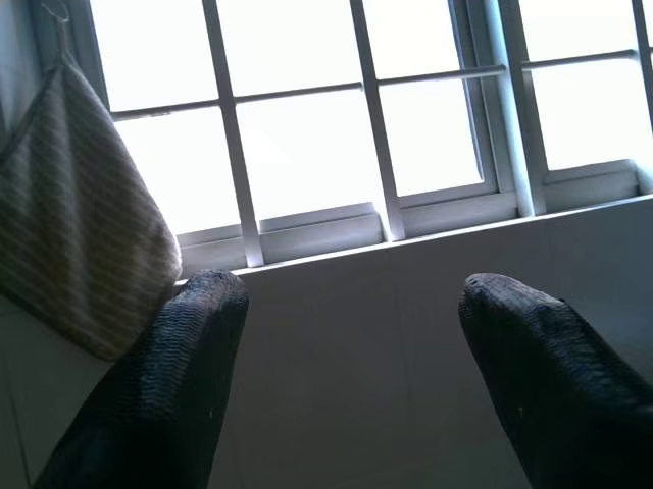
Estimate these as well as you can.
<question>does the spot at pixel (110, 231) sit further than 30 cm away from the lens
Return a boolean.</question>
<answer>true</answer>
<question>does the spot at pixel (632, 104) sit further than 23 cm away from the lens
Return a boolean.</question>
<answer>true</answer>
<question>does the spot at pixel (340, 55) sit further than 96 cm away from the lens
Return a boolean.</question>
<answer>false</answer>
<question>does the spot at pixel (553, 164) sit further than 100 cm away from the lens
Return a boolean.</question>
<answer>false</answer>
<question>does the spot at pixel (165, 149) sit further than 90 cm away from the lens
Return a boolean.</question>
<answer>false</answer>
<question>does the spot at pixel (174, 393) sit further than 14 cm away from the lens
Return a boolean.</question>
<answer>false</answer>
